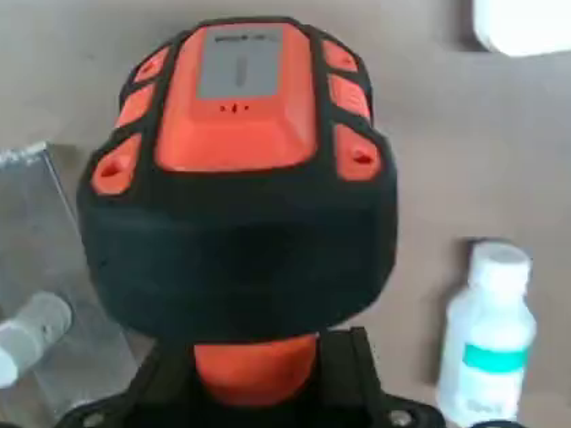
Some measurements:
> what is distance of the barcode scanner at (238, 184) to the camera
Approximately 3.1 inches.
> Depth difference? the spot at pixel (496, 237) vs. the spot at pixel (291, 398).
About 7.0 inches further away.
> Compute the depth of the spot at pixel (264, 178) in camera coordinates.
3.2 inches.
